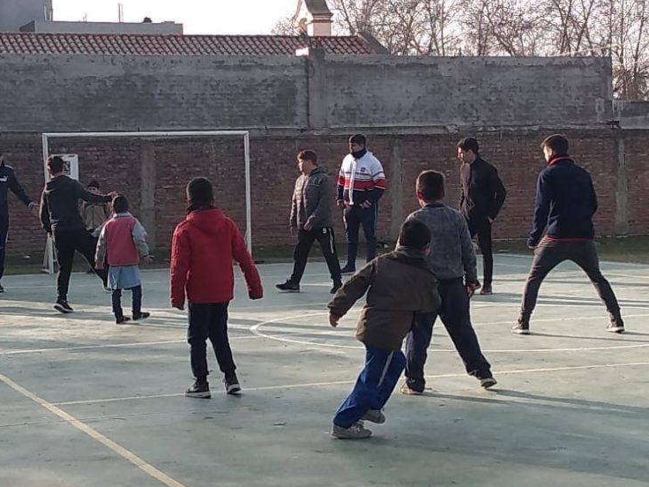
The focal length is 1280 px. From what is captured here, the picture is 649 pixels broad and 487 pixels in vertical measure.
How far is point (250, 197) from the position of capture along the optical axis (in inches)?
1041

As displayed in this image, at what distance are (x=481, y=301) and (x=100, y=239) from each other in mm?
4592

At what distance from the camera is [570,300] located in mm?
15133

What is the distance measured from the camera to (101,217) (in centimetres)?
2062

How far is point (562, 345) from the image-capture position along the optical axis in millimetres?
11405

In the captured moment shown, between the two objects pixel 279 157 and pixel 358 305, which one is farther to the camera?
pixel 279 157

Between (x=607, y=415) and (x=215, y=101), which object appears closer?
(x=607, y=415)

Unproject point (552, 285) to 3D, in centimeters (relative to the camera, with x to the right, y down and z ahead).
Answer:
(303, 56, 1712)

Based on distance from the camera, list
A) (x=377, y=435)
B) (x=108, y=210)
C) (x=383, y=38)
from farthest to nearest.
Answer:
(x=383, y=38)
(x=108, y=210)
(x=377, y=435)

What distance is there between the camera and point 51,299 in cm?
1668

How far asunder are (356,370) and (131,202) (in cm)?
1637

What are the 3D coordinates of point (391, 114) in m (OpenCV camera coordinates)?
(1.61, -3.13, 31.13)

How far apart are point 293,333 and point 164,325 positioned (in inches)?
62.9

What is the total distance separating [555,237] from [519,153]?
17498mm

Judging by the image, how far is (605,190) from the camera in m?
29.7

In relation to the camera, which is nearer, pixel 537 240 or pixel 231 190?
pixel 537 240

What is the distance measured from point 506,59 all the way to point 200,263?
2433 cm

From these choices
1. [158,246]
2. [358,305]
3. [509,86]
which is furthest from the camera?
[509,86]

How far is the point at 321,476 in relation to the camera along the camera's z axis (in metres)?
6.64

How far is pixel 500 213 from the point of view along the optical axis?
93.9 feet

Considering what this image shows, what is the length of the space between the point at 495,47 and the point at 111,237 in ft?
168

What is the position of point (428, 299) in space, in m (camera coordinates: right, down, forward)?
(0.62, 0.34, 7.72)

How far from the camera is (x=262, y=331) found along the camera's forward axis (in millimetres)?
12761
